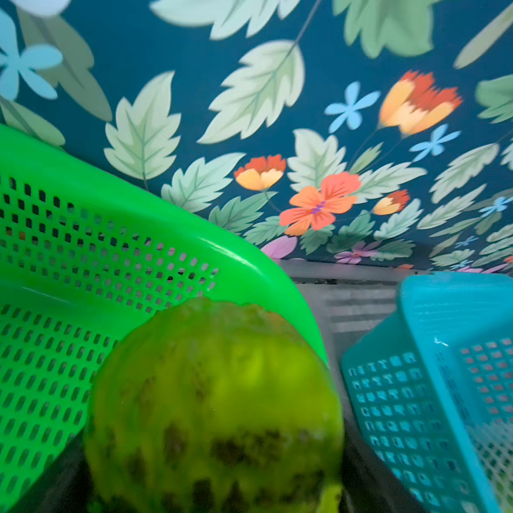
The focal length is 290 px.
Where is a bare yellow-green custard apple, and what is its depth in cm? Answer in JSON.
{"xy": [192, 390], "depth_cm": 5.7}
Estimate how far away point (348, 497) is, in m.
0.076
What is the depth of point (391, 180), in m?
0.253
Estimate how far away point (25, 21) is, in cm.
12.0
